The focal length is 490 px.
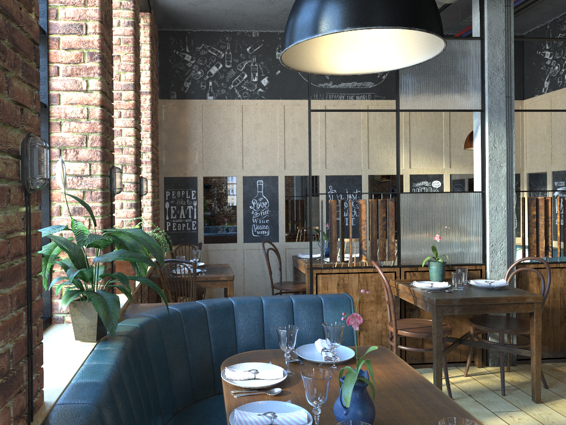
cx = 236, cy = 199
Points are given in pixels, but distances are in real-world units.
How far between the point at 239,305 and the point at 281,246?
9.64 feet

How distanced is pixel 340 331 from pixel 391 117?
4.21 meters

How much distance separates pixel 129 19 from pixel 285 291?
3308 millimetres

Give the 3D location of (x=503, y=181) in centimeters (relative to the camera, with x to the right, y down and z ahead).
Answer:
(217, -15, 395)

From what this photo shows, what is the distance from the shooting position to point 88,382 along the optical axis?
1.54 m

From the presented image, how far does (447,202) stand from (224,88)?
279cm

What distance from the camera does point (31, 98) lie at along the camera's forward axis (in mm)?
1322

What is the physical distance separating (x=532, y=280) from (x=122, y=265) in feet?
10.9

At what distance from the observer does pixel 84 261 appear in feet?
6.76

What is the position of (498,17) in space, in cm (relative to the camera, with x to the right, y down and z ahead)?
(211, -148, 394)

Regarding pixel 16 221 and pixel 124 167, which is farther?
pixel 124 167

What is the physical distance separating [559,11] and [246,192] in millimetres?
3823

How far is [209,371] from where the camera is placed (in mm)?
2569

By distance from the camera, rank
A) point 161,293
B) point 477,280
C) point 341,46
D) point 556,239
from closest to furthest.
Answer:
point 341,46 → point 161,293 → point 477,280 → point 556,239

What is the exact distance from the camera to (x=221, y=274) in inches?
170

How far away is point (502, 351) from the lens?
11.1 ft

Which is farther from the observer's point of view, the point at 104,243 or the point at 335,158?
the point at 335,158

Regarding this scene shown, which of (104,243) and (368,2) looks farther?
(104,243)

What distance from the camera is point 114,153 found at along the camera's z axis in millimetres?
3503

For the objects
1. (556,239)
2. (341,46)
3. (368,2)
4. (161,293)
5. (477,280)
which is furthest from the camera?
(556,239)

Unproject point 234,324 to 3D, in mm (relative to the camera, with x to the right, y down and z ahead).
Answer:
(-13, 689, 2694)

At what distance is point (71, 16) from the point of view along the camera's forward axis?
7.51ft

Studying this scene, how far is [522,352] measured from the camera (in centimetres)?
331
